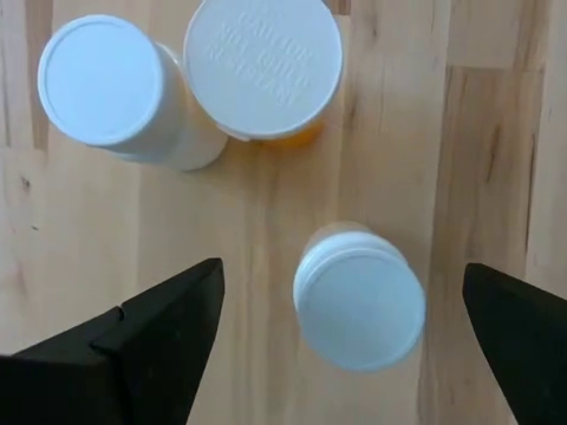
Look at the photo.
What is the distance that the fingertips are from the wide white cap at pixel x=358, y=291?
6 mm.
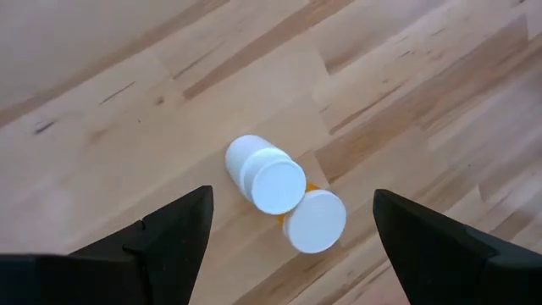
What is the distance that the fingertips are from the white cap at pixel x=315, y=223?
85 mm.
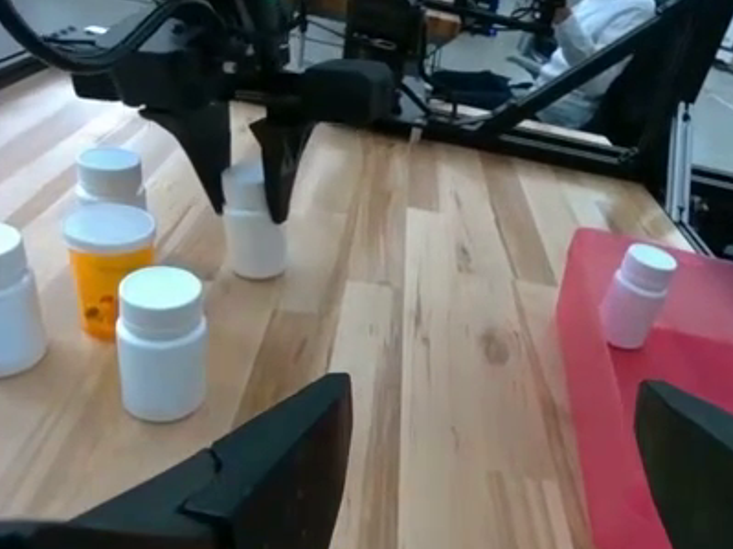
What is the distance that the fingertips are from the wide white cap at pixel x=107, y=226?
289 mm.
